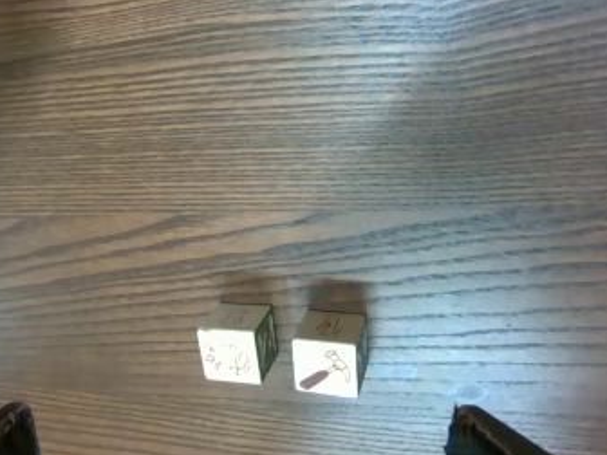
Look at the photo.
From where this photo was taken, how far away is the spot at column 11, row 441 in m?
0.081 m
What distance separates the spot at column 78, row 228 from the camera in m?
0.324 m
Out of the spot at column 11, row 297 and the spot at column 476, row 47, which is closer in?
the spot at column 476, row 47
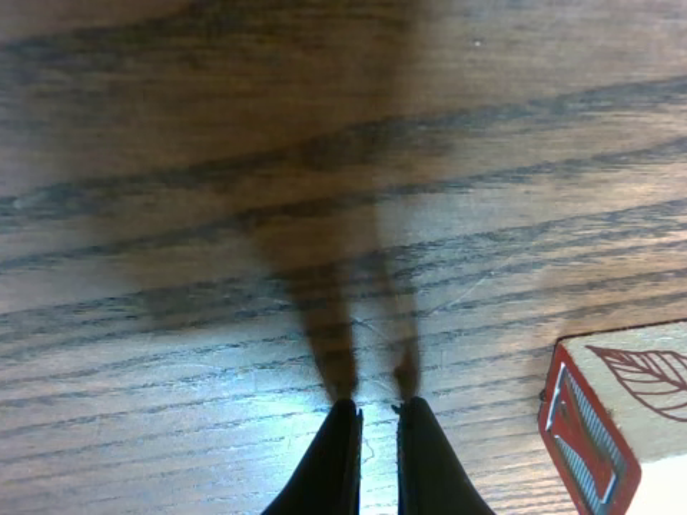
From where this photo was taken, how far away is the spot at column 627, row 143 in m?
0.068 m
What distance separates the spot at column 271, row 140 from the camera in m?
0.065 m
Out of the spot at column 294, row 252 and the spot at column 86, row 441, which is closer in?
the spot at column 294, row 252
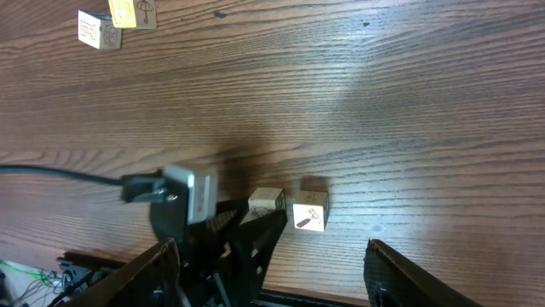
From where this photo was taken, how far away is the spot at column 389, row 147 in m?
0.251 m
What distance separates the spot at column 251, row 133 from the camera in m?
0.296 m
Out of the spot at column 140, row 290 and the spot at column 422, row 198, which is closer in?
the spot at column 140, row 290
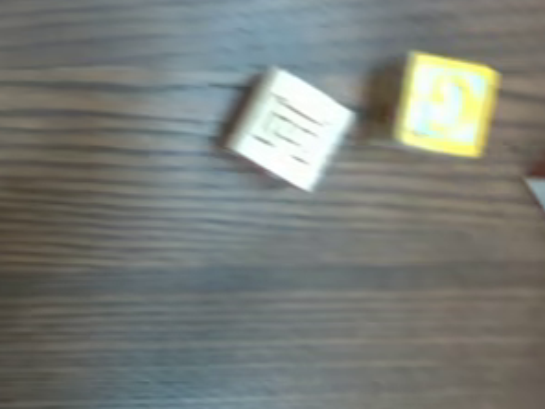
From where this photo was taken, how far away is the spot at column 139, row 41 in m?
0.212 m
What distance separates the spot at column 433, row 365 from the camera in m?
0.252 m
